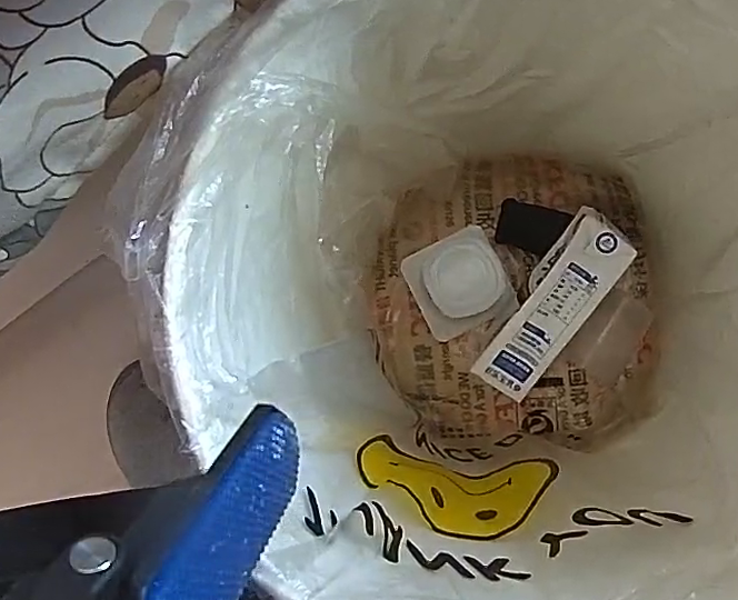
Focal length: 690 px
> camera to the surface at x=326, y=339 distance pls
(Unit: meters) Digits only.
0.309
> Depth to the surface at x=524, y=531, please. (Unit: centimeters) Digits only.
28.1
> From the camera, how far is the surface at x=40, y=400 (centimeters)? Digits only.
51.1
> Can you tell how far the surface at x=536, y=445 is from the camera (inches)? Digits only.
15.6
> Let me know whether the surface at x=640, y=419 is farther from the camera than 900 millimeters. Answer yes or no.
no
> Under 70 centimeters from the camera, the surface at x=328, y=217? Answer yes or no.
yes
